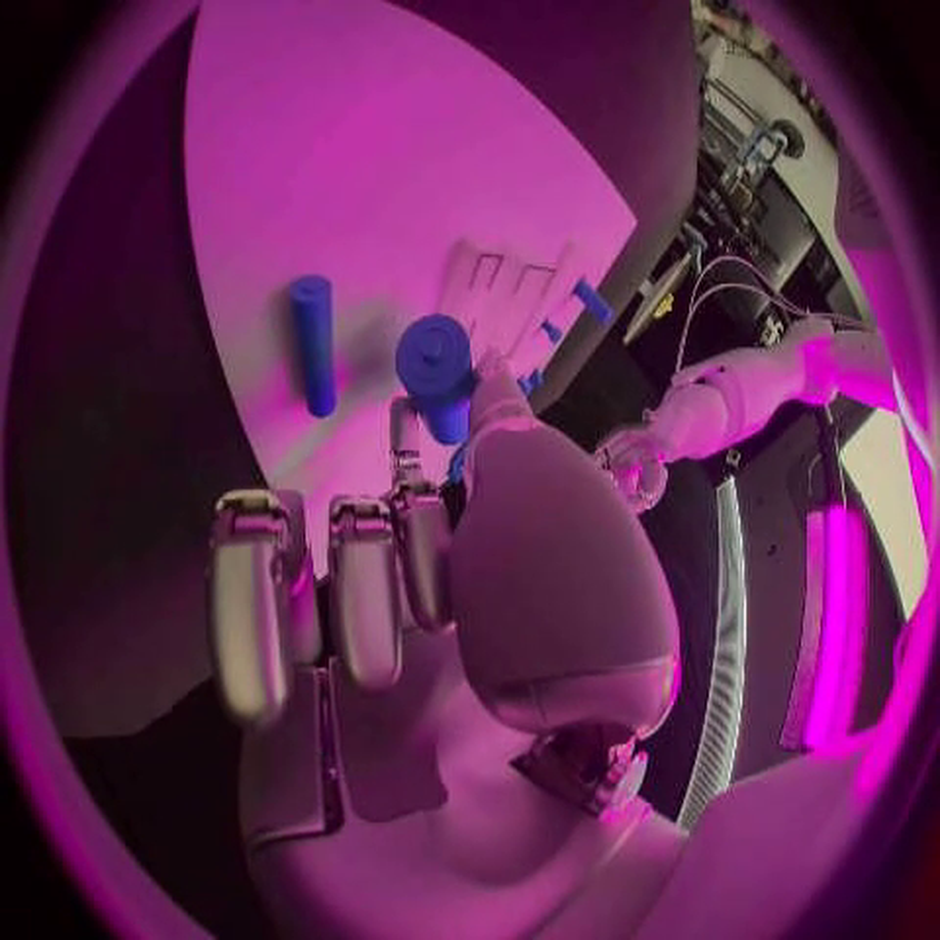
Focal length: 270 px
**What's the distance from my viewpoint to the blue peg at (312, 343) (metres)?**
0.077m.

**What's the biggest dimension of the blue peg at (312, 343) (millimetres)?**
48mm.

